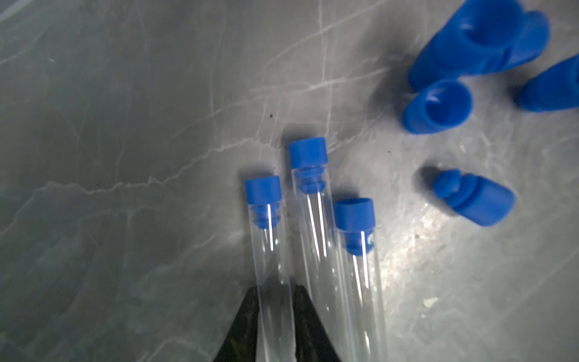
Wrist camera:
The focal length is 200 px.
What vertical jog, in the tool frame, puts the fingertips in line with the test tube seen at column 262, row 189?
up by 45 mm
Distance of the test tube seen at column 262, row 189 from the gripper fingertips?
49 mm
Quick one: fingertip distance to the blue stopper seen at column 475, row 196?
85 mm
